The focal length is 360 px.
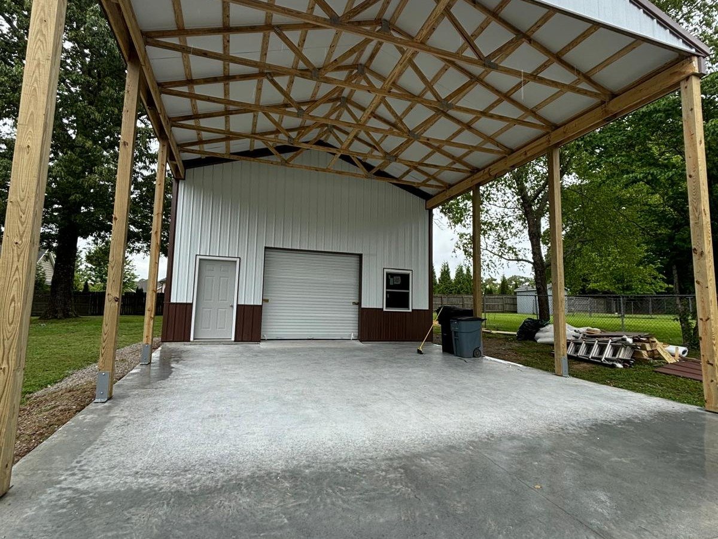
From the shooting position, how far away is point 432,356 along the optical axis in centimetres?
720

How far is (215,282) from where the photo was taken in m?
8.23

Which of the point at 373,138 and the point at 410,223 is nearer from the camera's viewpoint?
the point at 373,138

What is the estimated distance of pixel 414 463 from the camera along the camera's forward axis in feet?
7.93

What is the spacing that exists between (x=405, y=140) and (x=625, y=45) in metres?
3.93

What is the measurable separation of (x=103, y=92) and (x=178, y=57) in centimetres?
1102

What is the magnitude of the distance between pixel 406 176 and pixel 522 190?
436 centimetres

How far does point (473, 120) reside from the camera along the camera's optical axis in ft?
20.9

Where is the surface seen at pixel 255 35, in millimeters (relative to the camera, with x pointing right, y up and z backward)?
(-1442, 3246, -4945)

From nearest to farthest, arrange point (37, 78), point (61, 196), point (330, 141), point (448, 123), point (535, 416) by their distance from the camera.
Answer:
point (37, 78), point (535, 416), point (448, 123), point (330, 141), point (61, 196)

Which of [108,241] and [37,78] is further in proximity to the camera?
[108,241]

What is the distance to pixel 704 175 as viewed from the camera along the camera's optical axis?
12.5ft

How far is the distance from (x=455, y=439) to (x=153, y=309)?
17.6 feet

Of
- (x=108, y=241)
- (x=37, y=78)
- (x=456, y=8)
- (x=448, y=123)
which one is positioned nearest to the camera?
(x=37, y=78)

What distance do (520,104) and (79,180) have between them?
14.2 m

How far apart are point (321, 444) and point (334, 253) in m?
6.79

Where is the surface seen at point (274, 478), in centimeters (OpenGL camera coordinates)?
(-51, -128, -218)

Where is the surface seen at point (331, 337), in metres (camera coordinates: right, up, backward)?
(-0.71, -1.76, -9.22)

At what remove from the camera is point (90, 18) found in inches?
464

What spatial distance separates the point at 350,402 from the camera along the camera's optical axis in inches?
149

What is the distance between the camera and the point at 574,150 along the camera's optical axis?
1064cm

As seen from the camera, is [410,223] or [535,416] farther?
[410,223]

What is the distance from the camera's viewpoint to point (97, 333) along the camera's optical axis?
994cm
